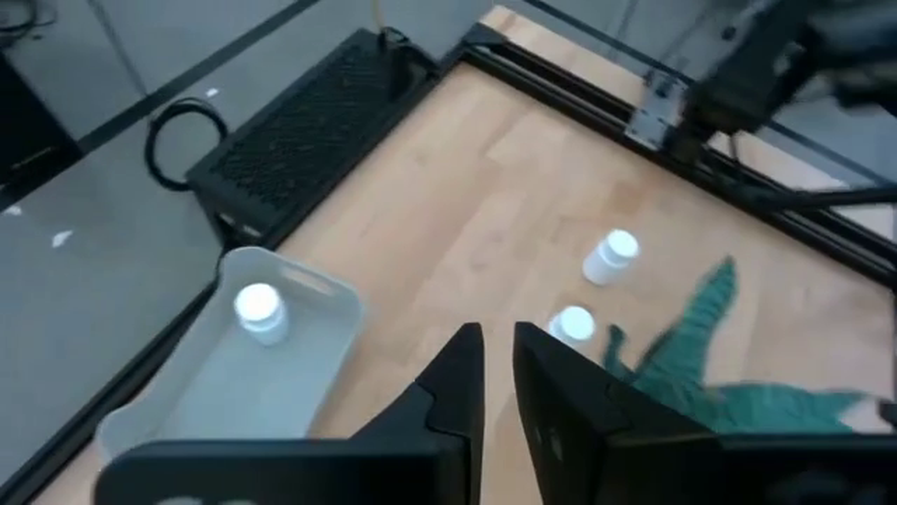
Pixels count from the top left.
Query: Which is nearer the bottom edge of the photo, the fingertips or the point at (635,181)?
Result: the fingertips
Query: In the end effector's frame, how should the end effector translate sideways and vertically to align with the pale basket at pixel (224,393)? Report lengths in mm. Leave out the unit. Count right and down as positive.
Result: -226, 211
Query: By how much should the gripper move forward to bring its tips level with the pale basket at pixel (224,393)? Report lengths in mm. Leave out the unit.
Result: 260
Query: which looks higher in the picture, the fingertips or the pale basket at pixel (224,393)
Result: the fingertips
